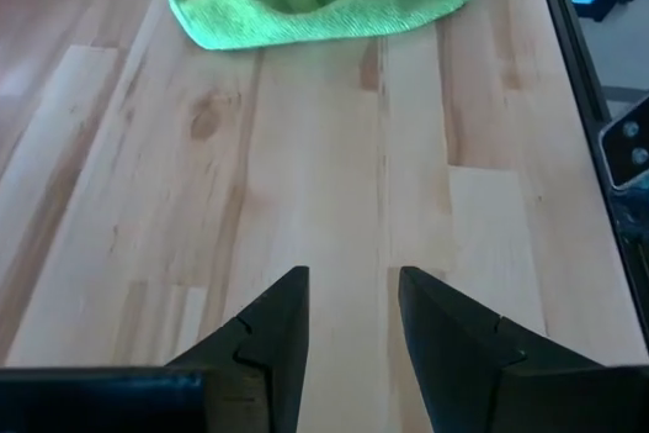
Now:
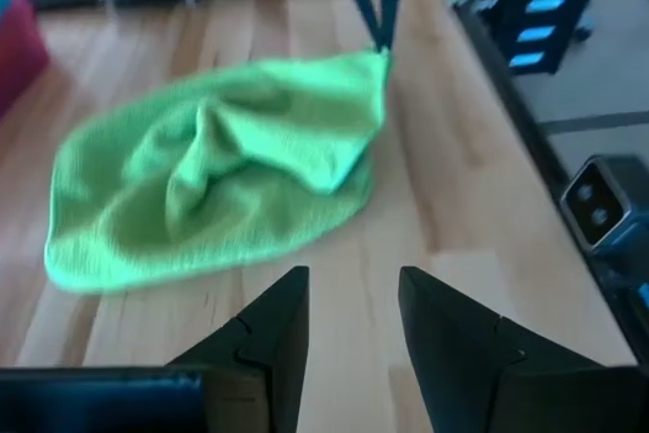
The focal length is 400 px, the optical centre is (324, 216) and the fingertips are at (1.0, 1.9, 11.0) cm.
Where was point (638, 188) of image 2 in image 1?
out of view
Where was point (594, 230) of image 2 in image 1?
[626, 169]
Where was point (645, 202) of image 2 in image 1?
out of view
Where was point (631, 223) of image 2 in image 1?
out of view
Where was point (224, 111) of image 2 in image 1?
out of view
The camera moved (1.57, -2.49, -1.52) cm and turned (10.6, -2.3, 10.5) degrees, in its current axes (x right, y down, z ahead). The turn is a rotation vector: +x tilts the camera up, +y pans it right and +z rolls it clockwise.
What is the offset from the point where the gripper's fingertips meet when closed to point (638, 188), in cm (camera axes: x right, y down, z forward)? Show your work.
Same point in image 1: out of view, so can't triangulate
Depth: about 21.5 cm
Right of the camera: about 17.1 cm
Down from the camera: about -1.6 cm
Offset = (right, down, depth) - fingertips = (17.1, -1.6, 21.5) - (1.0, 1.9, 11.0) = (16.1, -3.5, 10.5) cm
If I closed now, would that point be between the fingertips? no
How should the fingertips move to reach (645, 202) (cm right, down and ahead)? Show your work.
Same point in image 1: out of view, so can't triangulate
Depth: about 20.9 cm
Right of the camera: about 17.0 cm
Down from the camera: about -0.7 cm
Offset = (right, down, depth) - fingertips = (17.0, -0.7, 20.9) - (1.0, 1.9, 11.0) = (16.0, -2.6, 9.9) cm
If I closed now, would that point be between the fingertips? no
